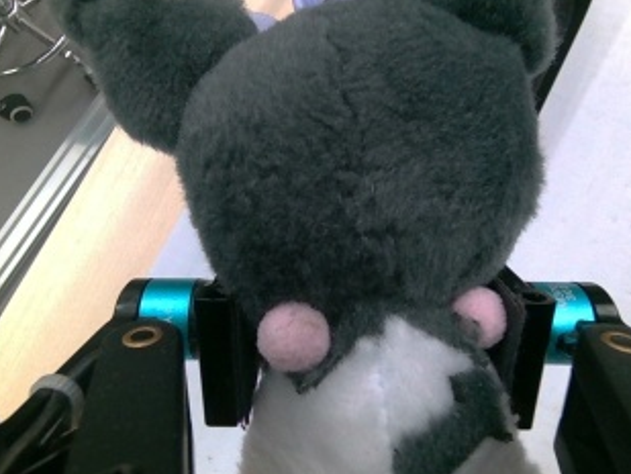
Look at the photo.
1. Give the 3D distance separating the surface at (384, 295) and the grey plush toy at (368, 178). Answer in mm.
18 millimetres
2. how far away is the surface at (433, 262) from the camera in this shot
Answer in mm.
67 millimetres
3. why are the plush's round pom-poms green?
They're not green, the round pom-poms are pink.
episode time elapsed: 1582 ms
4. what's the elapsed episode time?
1582 ms
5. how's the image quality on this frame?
It's brightly lit but a bit soft and grainy, with the pale surface on the right looking washed out.
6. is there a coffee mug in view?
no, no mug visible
